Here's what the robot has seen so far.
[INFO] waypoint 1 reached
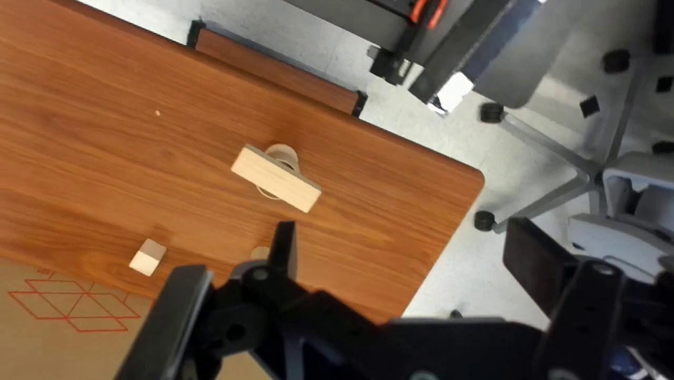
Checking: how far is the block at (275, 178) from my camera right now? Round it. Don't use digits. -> Fifteen inches
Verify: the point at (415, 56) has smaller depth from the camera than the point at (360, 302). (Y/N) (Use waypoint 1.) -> Y
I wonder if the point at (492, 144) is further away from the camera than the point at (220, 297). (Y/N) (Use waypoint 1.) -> Y
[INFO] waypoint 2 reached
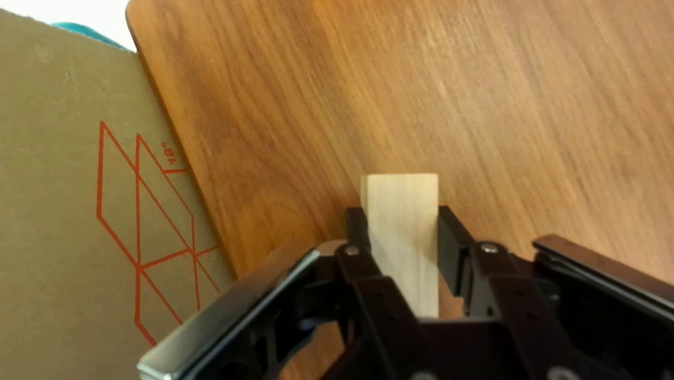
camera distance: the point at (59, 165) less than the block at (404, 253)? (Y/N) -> N
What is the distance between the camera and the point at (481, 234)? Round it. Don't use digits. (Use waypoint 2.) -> Eight inches
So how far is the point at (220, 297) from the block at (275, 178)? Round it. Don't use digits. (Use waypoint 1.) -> Eleven inches
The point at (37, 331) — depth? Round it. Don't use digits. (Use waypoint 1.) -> Eighteen inches
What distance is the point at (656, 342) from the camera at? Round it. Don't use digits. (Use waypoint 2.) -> Four inches
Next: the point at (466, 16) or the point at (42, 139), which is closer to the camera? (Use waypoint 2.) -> The point at (42, 139)
